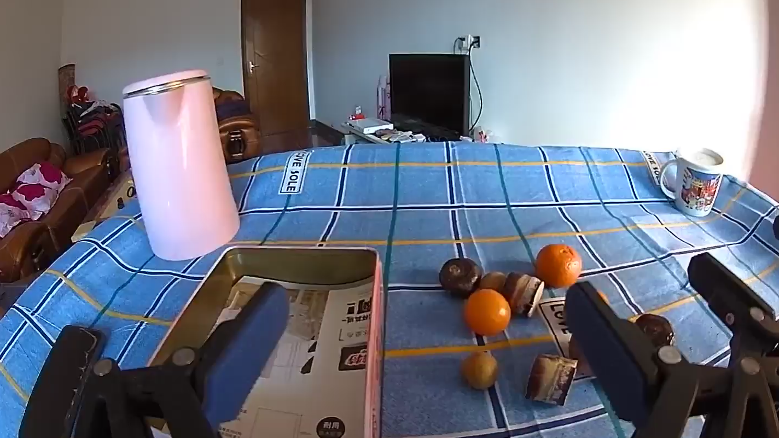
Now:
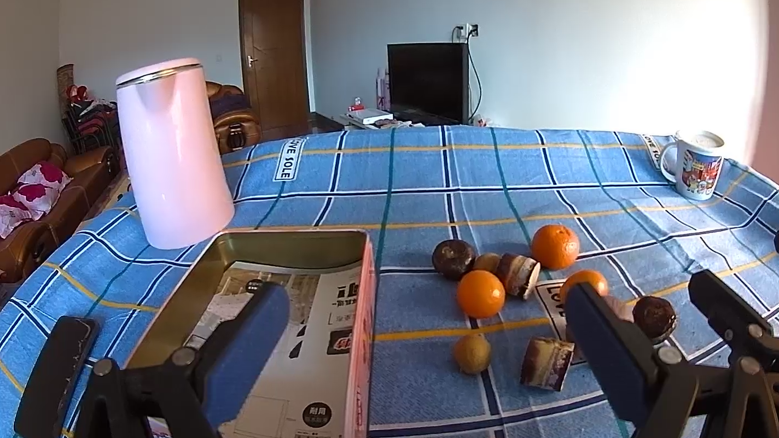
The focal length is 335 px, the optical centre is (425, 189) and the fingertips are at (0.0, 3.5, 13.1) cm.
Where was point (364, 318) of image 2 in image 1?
[376, 336]
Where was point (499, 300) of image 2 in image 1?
[505, 318]
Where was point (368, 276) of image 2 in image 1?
[379, 294]
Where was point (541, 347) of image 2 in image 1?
[546, 364]
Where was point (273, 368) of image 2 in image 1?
[285, 383]
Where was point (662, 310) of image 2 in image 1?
[660, 327]
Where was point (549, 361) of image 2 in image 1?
[553, 377]
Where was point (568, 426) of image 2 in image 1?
out of view
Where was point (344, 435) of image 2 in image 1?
out of view
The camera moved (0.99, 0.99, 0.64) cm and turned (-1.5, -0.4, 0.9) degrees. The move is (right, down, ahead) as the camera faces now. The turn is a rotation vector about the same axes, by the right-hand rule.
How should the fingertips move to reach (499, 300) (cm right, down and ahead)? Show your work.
Match in image 1: (505, 318)
Lens distortion: too large to triangulate
Depth by eye ≈ 23.7 cm
Right of the camera ≈ 5.6 cm
Down from the camera ≈ 8.3 cm
From the fingertips = (right, down, depth) - fingertips = (5.6, 8.3, 23.7) - (0.0, 3.5, 13.1) = (5.6, 4.8, 10.6) cm
Between the fingers? no
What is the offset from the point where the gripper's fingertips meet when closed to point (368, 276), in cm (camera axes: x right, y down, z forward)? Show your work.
Match in image 1: (379, 294)
Lens distortion: small
With the camera's turn undone = (379, 294) rotated by (1.5, 0.4, -0.9) degrees = (383, 285)
Parallax in x = 383 - 368 = 15 px
Pixels from centre = 383 - 425 = -42 px
Depth = (focal length × move right - pixels from centre × move ahead) / parallax = (335 × 0.99 - (-42) × 0.64) / 15 = (331.65 - (-26.88)) / 15 = 358.53 / 15 = 23.9 cm
Right of the camera ≈ -4.2 cm
Down from the camera ≈ 6.4 cm
From the fingertips = (right, down, depth) - fingertips = (-4.2, 6.4, 23.9) - (0.0, 3.5, 13.1) = (-4.2, 2.9, 10.8) cm
Between the fingers? no
